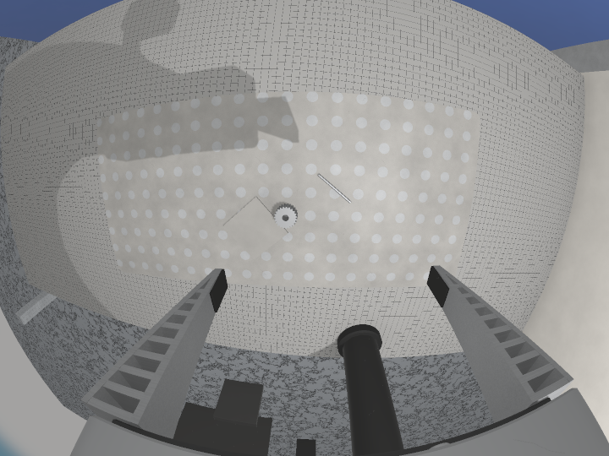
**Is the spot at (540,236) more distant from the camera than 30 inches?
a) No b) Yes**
a

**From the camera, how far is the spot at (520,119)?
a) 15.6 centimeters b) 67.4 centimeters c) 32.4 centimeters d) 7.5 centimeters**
c

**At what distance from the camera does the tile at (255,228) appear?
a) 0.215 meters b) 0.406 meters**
b

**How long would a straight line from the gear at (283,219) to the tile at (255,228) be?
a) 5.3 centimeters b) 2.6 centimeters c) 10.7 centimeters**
a

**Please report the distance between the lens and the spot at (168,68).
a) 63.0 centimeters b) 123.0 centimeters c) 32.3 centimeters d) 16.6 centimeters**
c

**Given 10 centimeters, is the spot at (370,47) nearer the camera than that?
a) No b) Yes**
a

